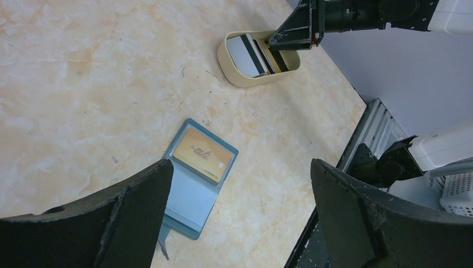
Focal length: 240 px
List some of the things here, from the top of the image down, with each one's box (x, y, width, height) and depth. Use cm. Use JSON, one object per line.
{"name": "beige storage bin", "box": [217, 31, 83, 57], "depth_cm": 53.4}
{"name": "white plastic basket", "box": [440, 173, 33, 44], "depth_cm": 69.0}

